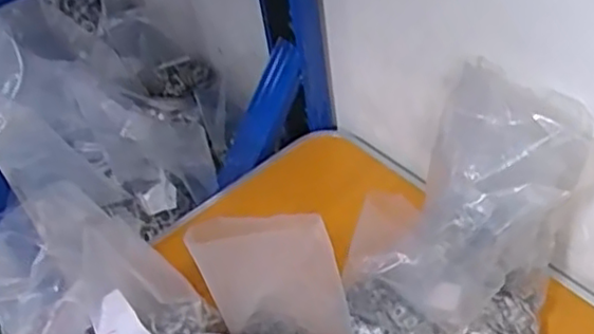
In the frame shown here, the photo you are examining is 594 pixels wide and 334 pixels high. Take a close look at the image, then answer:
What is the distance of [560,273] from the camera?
68.2 centimetres

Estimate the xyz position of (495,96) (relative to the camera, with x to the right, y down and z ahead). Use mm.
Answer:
(171, -60, 610)

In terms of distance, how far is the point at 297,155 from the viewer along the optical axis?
0.843 m

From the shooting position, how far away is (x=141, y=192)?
943mm

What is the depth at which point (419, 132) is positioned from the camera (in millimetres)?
853

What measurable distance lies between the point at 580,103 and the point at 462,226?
147mm

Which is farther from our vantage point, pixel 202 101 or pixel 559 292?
pixel 202 101

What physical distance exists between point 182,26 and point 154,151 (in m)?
0.329

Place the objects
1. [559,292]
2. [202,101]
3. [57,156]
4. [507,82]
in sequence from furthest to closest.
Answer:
[202,101] → [57,156] → [559,292] → [507,82]

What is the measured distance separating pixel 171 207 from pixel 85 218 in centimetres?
26.8

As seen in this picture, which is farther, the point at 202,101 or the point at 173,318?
the point at 202,101

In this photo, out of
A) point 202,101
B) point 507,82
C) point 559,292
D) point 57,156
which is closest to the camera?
point 507,82

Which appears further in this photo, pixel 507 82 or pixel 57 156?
pixel 57 156

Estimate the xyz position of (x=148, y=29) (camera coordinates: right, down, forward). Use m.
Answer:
(-0.210, -0.196, 1.062)

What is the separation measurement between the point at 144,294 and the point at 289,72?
316mm

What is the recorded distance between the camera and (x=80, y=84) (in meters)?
0.957

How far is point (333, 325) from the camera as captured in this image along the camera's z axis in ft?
2.151

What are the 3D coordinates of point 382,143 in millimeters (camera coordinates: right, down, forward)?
(106, -29, 880)

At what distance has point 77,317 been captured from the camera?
683 millimetres

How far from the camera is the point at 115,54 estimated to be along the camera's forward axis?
108.7cm

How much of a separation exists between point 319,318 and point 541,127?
261 mm

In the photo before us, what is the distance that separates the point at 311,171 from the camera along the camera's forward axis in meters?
0.837

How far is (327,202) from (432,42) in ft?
0.735
